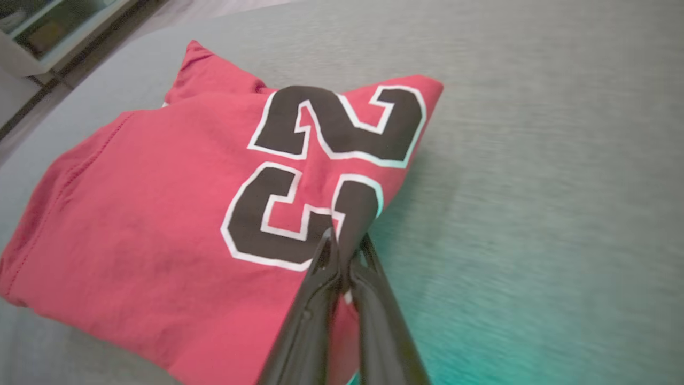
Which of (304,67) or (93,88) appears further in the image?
(93,88)

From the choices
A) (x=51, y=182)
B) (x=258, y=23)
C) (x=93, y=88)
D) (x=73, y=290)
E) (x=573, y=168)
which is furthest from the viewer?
(x=93, y=88)

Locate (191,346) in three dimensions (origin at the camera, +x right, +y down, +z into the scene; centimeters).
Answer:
(-6.8, 5.9, 11.6)

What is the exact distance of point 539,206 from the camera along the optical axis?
110 mm

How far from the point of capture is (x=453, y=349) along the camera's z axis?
0.10 metres

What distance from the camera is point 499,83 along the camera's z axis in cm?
14.6

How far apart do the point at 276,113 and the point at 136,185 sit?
98 millimetres

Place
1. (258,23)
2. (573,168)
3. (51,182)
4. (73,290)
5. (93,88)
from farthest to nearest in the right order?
1. (93,88)
2. (258,23)
3. (51,182)
4. (73,290)
5. (573,168)

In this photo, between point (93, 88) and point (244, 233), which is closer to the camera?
point (244, 233)

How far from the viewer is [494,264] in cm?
10.5

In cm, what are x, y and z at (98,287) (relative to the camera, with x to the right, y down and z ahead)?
(-13.1, 3.9, 13.6)

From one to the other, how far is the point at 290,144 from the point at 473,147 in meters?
0.09

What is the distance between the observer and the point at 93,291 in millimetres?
136

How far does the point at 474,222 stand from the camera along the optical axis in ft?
0.38

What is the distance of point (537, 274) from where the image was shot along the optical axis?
0.327ft

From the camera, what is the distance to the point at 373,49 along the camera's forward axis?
197 millimetres

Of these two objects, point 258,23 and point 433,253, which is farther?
point 258,23

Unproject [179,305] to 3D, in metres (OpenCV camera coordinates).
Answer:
(-0.077, 0.043, 0.122)

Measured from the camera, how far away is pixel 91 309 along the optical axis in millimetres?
133

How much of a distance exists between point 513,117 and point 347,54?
131mm

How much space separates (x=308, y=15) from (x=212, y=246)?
0.874 ft

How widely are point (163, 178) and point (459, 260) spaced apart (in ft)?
0.55

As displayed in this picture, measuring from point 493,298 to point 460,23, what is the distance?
19.3 cm
